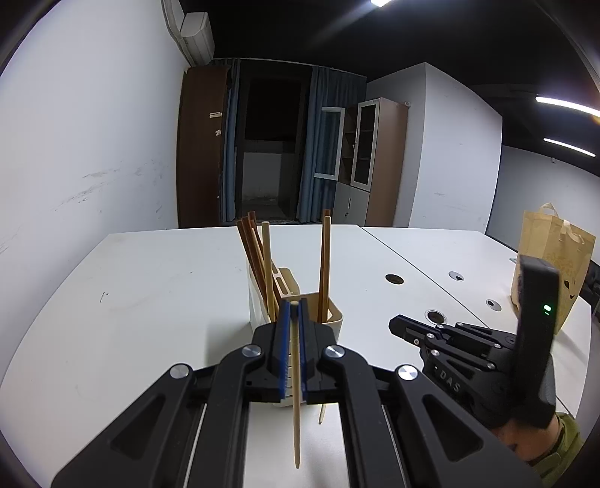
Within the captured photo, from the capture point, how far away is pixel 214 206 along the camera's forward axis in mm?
2243

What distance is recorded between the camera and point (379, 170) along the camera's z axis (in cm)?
224.7

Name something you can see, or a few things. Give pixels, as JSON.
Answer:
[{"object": "brown paper bag", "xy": [553, 259]}, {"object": "cream utensil holder", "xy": [256, 304]}, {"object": "light chopstick", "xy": [296, 394]}]

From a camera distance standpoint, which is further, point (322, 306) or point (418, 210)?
point (418, 210)

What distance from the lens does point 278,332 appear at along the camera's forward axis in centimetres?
9.1

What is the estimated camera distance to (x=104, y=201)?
765mm

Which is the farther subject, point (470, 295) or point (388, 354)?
point (470, 295)

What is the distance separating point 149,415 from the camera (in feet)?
0.143

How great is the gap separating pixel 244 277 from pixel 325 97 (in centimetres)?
315.4

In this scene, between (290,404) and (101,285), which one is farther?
(101,285)

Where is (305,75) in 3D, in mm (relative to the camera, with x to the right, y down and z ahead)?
(116, -2541, 2626)

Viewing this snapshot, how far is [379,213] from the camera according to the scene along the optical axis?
2.458 meters

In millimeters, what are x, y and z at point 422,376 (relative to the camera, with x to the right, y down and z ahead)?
(41, 41, 60)

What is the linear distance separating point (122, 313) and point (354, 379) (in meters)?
0.529

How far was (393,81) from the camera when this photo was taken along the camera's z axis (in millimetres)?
2143

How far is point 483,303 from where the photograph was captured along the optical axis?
533 mm

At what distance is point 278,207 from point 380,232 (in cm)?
295.6

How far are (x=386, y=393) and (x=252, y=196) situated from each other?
12.510 ft
